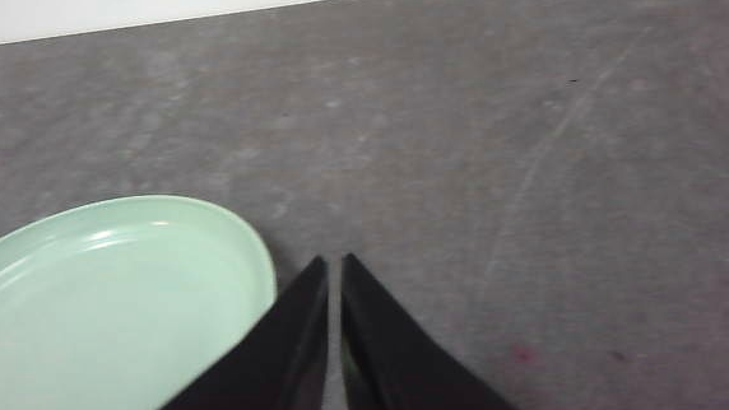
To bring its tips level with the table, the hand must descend 13 cm.
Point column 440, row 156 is 0 cm above the table.
